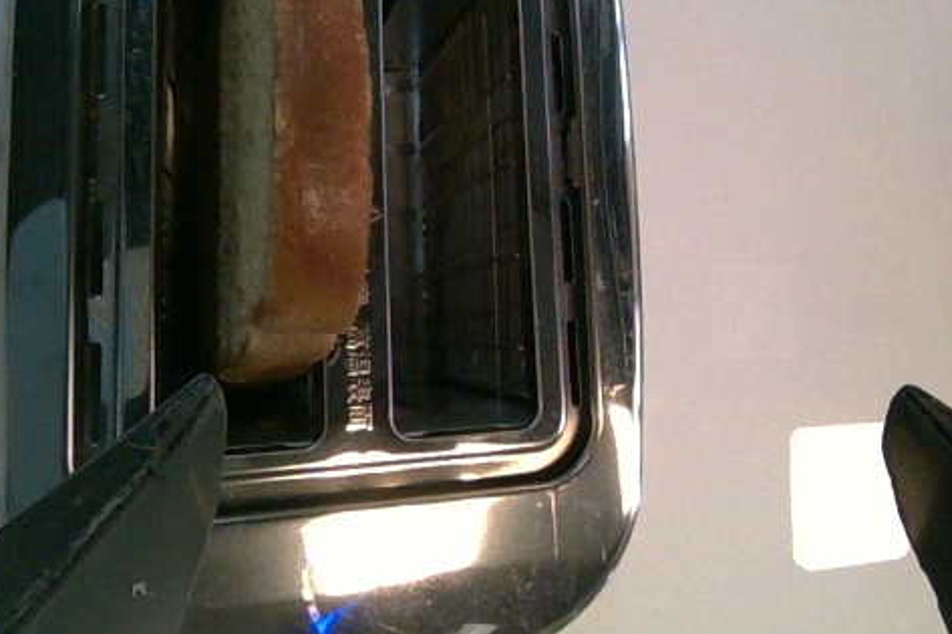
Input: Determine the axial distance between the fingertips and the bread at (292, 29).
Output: Approximately 71 millimetres.
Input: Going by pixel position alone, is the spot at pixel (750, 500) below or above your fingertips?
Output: In the image, the spot at pixel (750, 500) is below the fingertips.
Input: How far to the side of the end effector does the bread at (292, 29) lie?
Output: Best guess: 44 millimetres left.
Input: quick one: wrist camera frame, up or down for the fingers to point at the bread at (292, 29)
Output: Up, in the image.
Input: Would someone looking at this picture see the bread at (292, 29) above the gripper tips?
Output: Yes.
